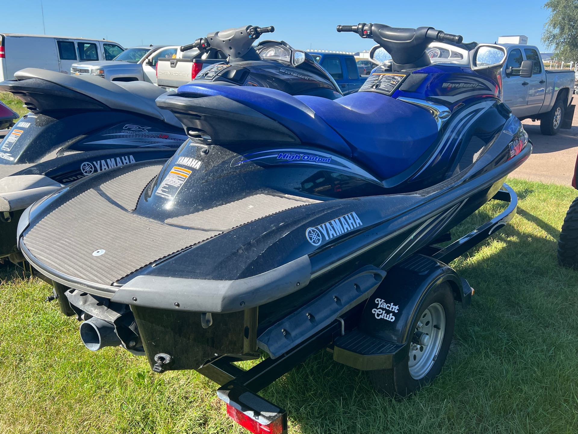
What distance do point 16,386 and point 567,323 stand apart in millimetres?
3540

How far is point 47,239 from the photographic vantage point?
7.10 feet

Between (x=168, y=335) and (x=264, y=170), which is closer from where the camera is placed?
(x=168, y=335)

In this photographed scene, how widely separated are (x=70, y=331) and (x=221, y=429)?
145 cm

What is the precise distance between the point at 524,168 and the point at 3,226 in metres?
7.86

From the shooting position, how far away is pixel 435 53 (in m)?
5.09

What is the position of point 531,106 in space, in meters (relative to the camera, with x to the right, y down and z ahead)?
(5.29, -2.40, 10.39)

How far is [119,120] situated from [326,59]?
301 inches

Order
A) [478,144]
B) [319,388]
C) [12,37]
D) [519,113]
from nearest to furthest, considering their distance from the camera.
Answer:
1. [319,388]
2. [478,144]
3. [519,113]
4. [12,37]

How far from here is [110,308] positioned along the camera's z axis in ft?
6.34

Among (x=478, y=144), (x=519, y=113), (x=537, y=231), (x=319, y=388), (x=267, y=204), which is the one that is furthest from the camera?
(x=519, y=113)

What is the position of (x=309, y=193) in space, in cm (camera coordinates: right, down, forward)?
(10, -12, 241)

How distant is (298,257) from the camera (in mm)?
1846

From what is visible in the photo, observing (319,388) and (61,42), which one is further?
(61,42)

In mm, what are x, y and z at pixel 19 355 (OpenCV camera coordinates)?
(-1694, 868, 2996)

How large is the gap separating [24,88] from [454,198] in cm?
346

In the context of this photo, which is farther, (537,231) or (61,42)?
(61,42)

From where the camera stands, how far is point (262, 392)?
2621 millimetres

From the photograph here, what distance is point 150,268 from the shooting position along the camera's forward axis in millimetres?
1756

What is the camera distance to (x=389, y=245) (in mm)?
2389

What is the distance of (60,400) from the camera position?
8.50 feet

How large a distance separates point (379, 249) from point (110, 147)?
2965mm

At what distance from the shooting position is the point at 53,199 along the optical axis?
2537 mm
